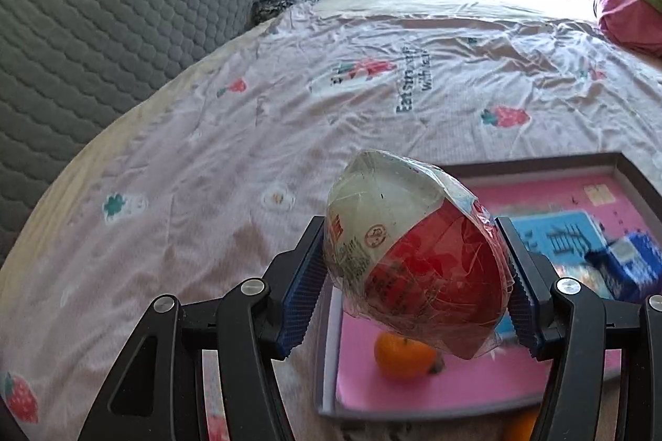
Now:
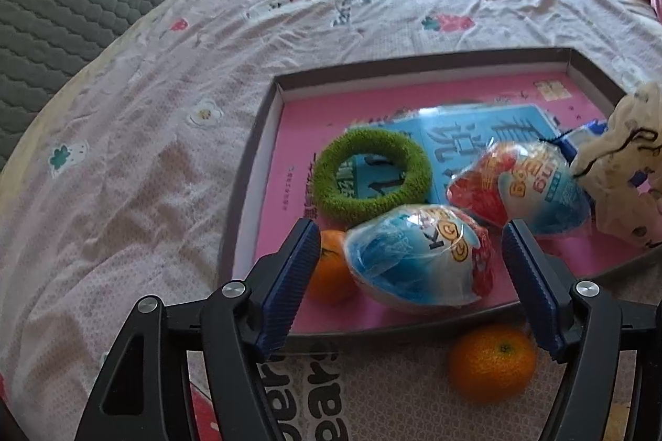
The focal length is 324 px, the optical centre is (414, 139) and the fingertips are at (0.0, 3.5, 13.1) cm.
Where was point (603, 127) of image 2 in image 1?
[644, 237]
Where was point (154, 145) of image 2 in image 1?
[223, 219]
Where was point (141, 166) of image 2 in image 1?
[210, 239]
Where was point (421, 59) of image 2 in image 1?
[486, 165]
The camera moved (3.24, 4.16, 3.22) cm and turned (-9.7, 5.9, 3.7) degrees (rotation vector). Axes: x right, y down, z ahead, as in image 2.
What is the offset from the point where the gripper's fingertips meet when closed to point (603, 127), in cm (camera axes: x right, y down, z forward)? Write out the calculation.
Same point in image 1: (644, 237)
Lens distortion: too large to triangulate
Estimated depth ≈ 20.8 cm
Right of the camera ≈ 13.8 cm
Down from the camera ≈ -0.9 cm
Offset = (right, down, depth) − fingertips = (13.8, -0.9, 20.8) − (0.0, 3.5, 13.1) = (13.8, -4.4, 7.7) cm
Between the fingers? no
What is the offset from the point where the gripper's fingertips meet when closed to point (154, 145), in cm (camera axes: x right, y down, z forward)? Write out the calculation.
Same point in image 1: (223, 219)
Lens distortion: too large to triangulate
Estimated depth ≈ 22.9 cm
Right of the camera ≈ -24.0 cm
Down from the camera ≈ 0.6 cm
Offset = (right, down, depth) − fingertips = (-24.0, 0.6, 22.9) − (0.0, 3.5, 13.1) = (-24.0, -2.9, 9.8) cm
Between the fingers? no
